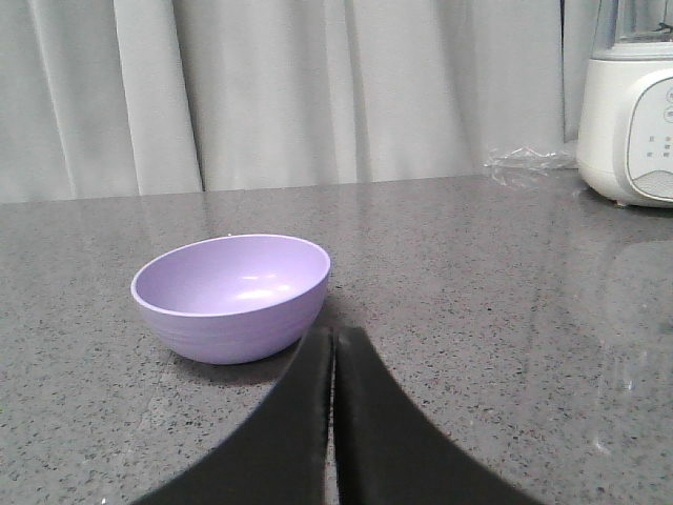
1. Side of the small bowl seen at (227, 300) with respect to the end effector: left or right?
left
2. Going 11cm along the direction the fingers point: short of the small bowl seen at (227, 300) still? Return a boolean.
True
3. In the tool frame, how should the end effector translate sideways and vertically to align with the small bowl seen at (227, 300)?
8.0cm left; 12.0cm down
